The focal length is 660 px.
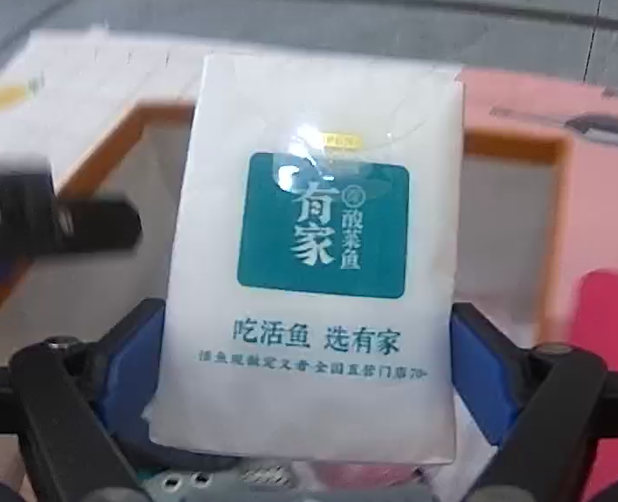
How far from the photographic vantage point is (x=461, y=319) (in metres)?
0.132

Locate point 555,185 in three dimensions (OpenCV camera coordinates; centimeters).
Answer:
(9.9, -2.5, 25.2)

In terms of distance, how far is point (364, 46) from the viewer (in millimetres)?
1338

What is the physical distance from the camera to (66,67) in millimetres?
603

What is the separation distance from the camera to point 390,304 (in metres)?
0.135

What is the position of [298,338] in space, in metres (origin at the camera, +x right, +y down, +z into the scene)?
(-0.002, 0.018, 0.133)

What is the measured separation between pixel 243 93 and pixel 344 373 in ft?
0.219

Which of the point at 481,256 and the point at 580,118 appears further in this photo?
the point at 580,118

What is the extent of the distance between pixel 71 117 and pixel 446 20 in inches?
40.97

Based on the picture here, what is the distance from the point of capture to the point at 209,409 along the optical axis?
13.3 centimetres

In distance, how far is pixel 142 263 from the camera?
0.341 metres

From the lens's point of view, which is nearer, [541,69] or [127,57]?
[127,57]

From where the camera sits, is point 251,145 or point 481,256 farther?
point 481,256

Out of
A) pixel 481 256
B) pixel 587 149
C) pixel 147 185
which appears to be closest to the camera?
pixel 481 256

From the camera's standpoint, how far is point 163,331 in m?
0.135

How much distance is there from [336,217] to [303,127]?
0.023 metres

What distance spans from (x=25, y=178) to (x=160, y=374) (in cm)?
5.4

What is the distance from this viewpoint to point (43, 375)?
0.091m

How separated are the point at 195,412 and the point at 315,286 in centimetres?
3.6

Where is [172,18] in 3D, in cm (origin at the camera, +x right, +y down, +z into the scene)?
(-35.3, -59.2, 159.6)

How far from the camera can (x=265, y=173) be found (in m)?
0.141

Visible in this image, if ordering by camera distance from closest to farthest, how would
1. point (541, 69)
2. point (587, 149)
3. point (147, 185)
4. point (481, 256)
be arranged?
point (481, 256), point (147, 185), point (587, 149), point (541, 69)
